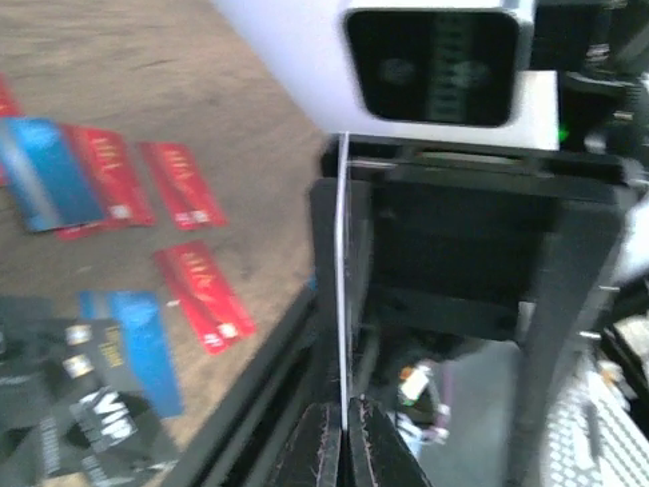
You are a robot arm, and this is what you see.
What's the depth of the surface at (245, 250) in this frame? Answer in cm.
about 45.4 centimeters
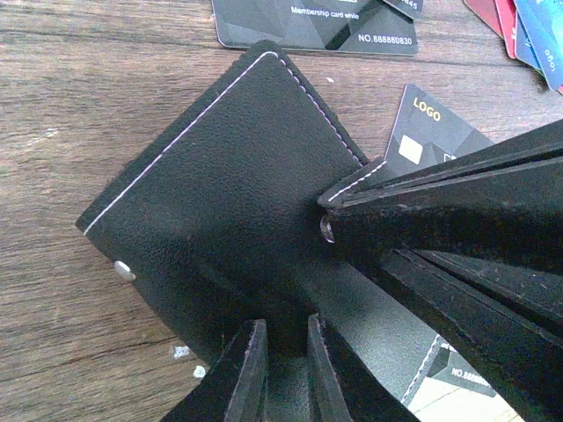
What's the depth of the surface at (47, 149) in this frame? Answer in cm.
about 8.8 centimeters
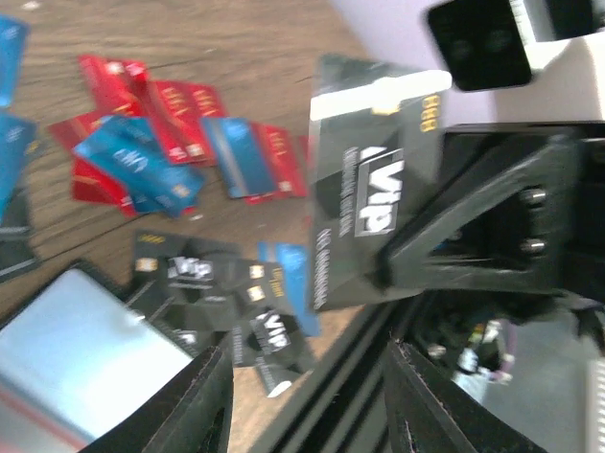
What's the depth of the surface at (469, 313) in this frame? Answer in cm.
about 42.0 centimeters
